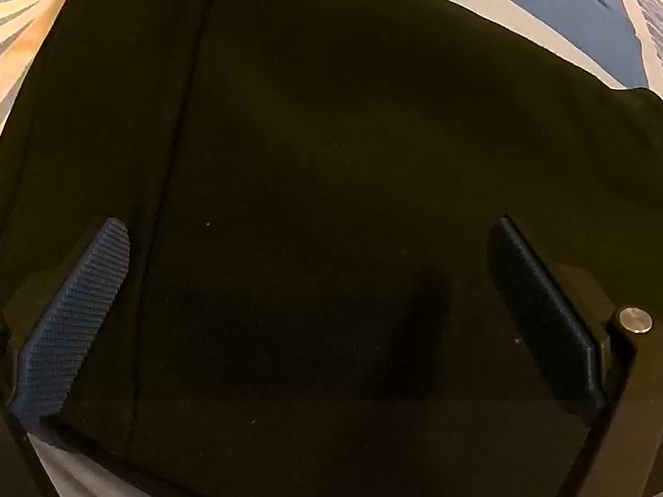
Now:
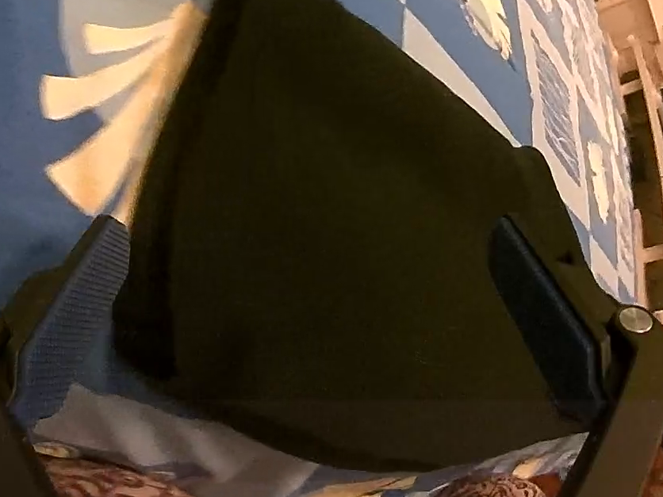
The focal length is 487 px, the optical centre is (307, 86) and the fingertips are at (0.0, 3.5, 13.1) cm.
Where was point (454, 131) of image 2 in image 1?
[502, 68]
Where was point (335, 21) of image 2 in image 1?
out of view
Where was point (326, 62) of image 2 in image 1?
out of view
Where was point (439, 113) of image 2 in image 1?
[466, 47]
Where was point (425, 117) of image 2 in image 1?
[443, 53]
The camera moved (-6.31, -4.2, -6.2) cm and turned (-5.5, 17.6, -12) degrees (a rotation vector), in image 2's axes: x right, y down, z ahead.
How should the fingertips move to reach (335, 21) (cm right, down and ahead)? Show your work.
In image 1: out of view, so can't triangulate
Depth by eye: about 19.8 cm
Right of the camera = (x - centre x) * depth / focal length = (335 - 307) * 19.8 / 487 = 1.1 cm
Down from the camera = (y - centre y) * depth / focal length = (21 - 86) * 19.8 / 487 = -2.6 cm
From the fingertips = (right, down, depth) - fingertips = (1.1, -2.6, 19.8) - (0.0, 3.5, 13.1) = (1.1, -6.1, 6.7) cm
Between the fingers? no
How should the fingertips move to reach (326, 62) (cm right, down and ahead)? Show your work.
In image 1: out of view, so can't triangulate
Depth by eye: about 19.2 cm
Right of the camera = (x - centre x) * depth / focal length = (326 - 307) * 19.2 / 487 = 0.7 cm
Down from the camera = (y - centre y) * depth / focal length = (62 - 86) * 19.2 / 487 = -0.9 cm
From the fingertips = (right, down, depth) - fingertips = (0.7, -0.9, 19.2) - (0.0, 3.5, 13.1) = (0.7, -4.4, 6.1) cm
Between the fingers? no
